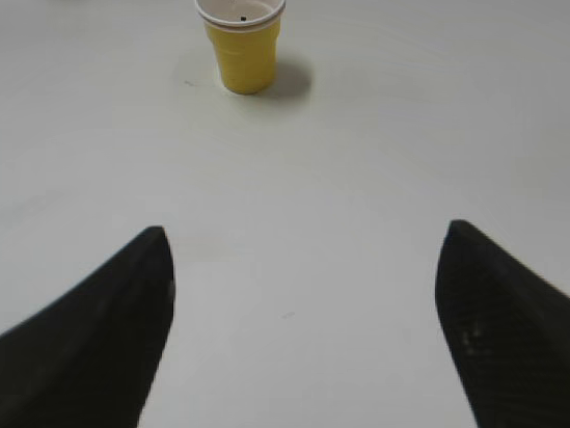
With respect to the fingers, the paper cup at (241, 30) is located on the left.
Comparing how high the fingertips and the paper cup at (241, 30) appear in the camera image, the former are lower.
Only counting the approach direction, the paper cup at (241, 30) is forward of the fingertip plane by 28.9cm.
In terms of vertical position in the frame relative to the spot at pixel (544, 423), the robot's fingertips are further up.
